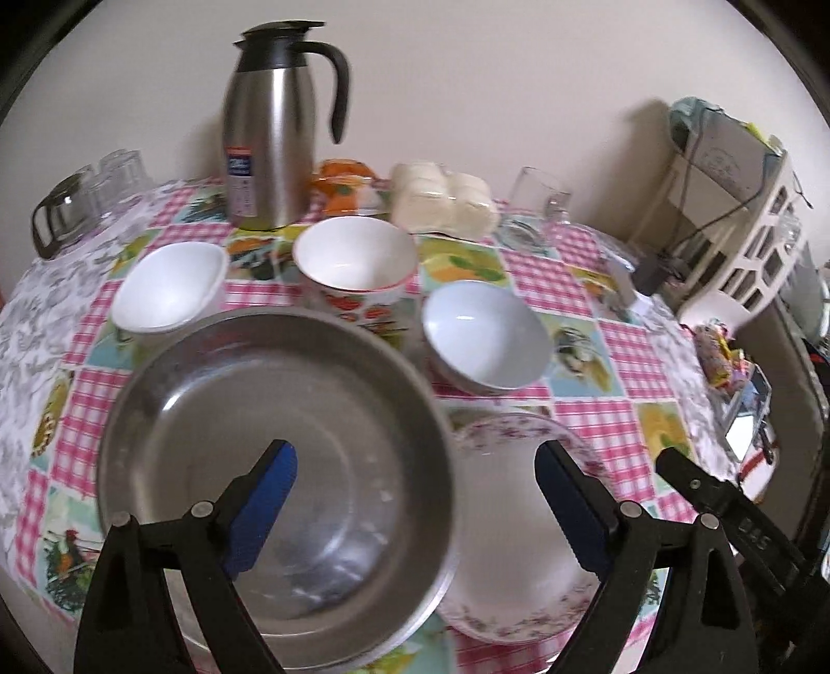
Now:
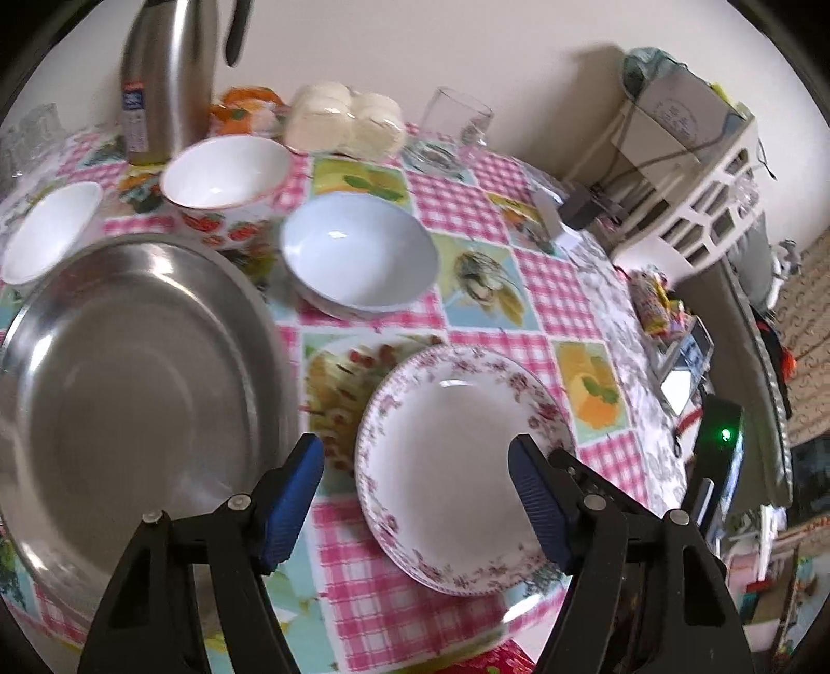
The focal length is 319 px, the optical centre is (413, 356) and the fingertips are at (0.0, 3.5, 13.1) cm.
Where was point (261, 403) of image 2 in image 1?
[419, 467]
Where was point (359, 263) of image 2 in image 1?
[484, 343]
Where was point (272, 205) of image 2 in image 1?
[403, 289]
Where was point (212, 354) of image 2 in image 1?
[368, 423]
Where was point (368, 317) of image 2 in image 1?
[501, 395]
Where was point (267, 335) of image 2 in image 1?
[432, 413]
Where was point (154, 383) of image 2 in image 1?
[308, 444]
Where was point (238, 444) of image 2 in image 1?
[395, 501]
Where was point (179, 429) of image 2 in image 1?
[335, 487]
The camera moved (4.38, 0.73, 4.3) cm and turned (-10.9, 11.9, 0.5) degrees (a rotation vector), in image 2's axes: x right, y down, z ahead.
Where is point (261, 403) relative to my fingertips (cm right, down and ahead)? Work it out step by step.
Same point in image 1: (419, 467)
Lens distortion: too large to triangulate
Depth ~ 14.8 cm
Right of the camera ~ -7.8 cm
Down from the camera ~ 2.4 cm
From the fingertips = (right, down, depth) - fingertips = (-7.8, 2.4, 14.8) - (0.0, 3.5, 13.1) = (-7.8, -1.1, 1.7) cm
If I closed now, would that point be between the fingertips? no
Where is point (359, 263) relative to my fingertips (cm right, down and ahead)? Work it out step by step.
Same point in image 1: (484, 343)
Lens distortion: small
Corrected for the turn = (484, 343) rotated by (10.9, -11.9, -0.5) degrees = (417, 282)
Disparity in x = 417 - 359 = 58 px
Pixels from centre = 417 - 413 = 4 px
Depth = (focal length * move right - pixels from centre * move ahead) / disparity = (319 * 4.38 - 4 * 4.3) / 58 = (1397.22 - 17.2) / 58 = 1380.02 / 58 = 23.8 cm
Right of the camera ~ -4.2 cm
Down from the camera ~ -7.3 cm
From the fingertips = (right, down, depth) - fingertips = (-4.2, -7.3, 23.8) - (0.0, 3.5, 13.1) = (-4.2, -10.8, 10.7) cm
If I closed now, would that point be between the fingertips? no
